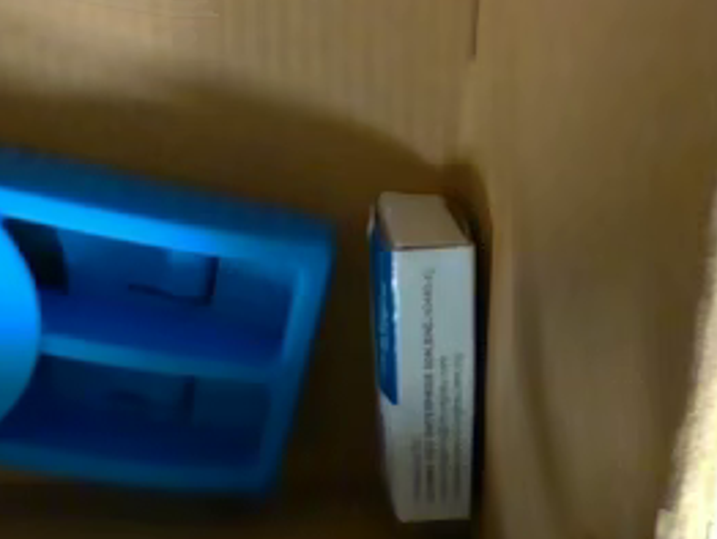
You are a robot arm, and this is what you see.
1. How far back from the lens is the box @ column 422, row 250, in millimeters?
143 mm
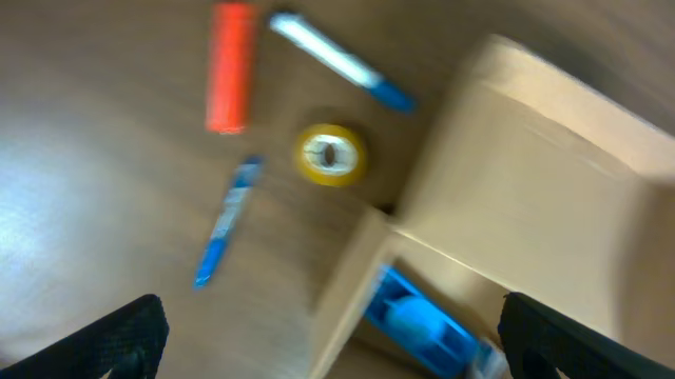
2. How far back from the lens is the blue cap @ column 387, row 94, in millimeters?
309 mm
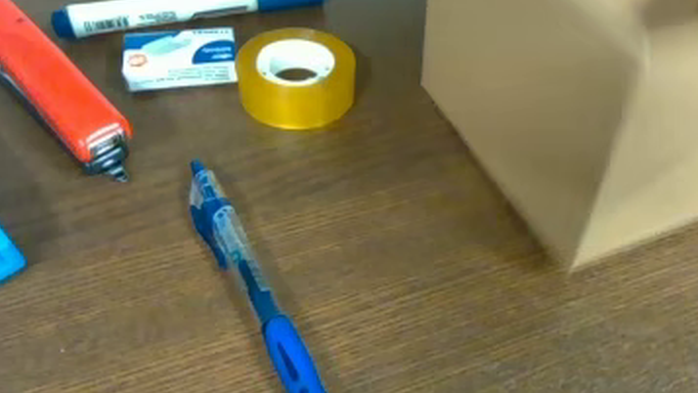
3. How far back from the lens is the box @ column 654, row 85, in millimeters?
193 mm
